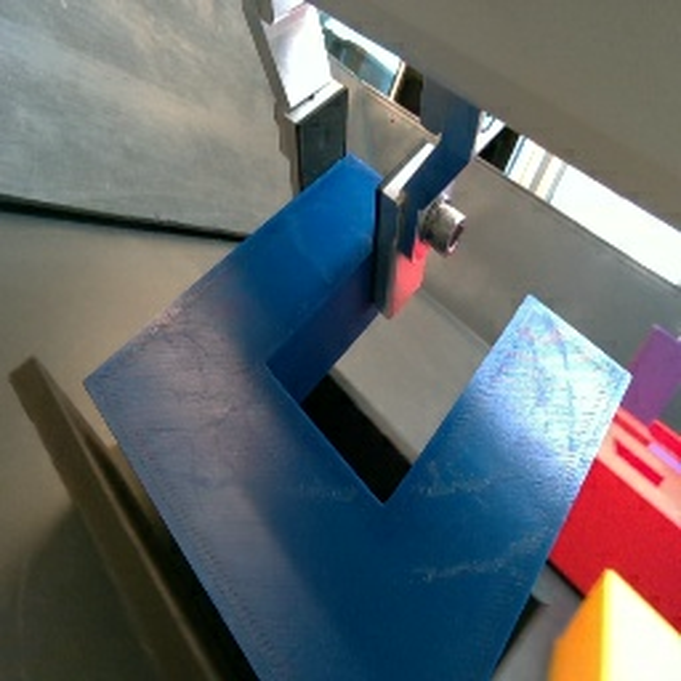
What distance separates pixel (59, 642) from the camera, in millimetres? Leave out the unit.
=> 98
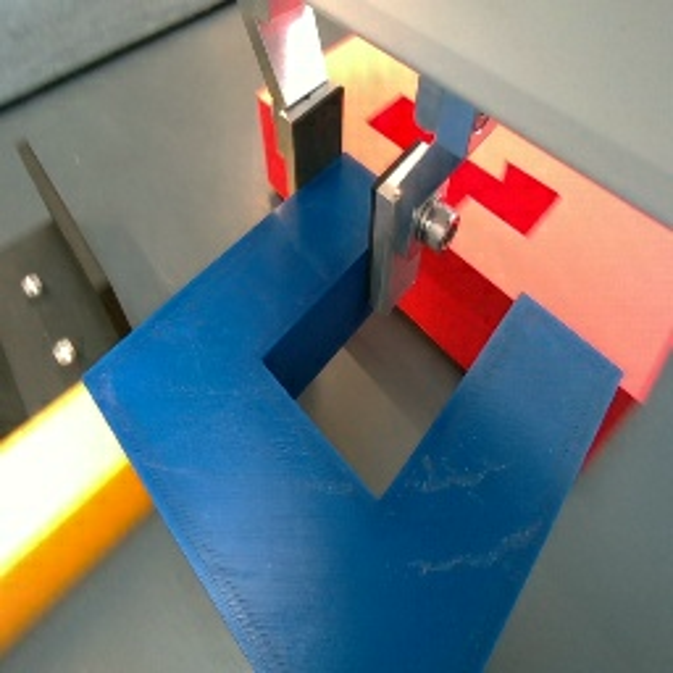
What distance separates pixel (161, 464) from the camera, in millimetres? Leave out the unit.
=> 102
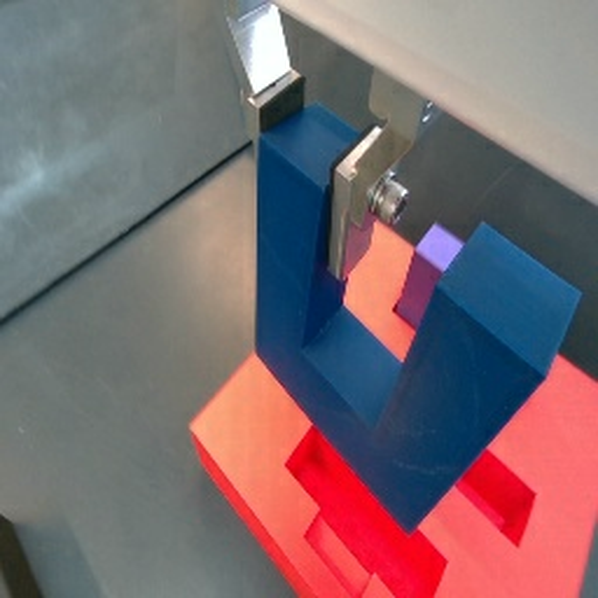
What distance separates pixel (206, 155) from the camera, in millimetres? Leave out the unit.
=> 472
